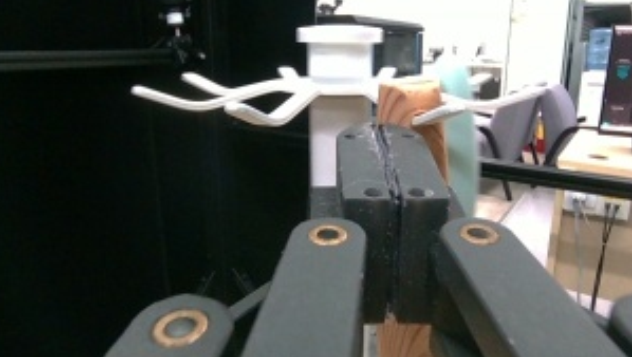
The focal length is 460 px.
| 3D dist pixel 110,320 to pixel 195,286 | 0.28 m. |
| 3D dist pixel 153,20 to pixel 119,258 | 0.66 m. |
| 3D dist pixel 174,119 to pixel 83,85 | 0.27 m. |
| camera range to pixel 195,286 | 1.54 m. |
